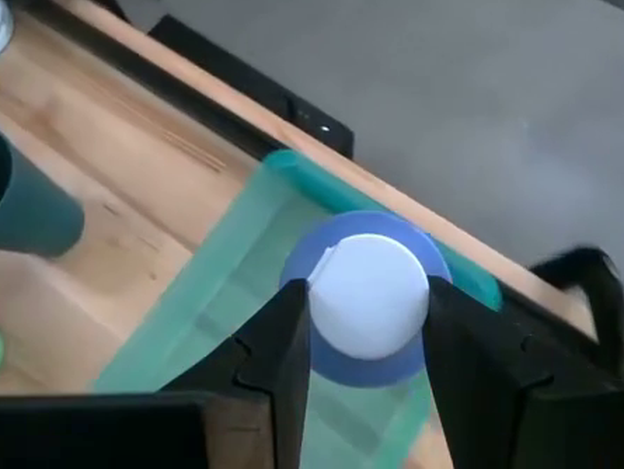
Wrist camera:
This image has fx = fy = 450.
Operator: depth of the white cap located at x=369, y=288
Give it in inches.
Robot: About 3.9 in.
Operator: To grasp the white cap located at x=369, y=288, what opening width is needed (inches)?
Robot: About 1.1 in.
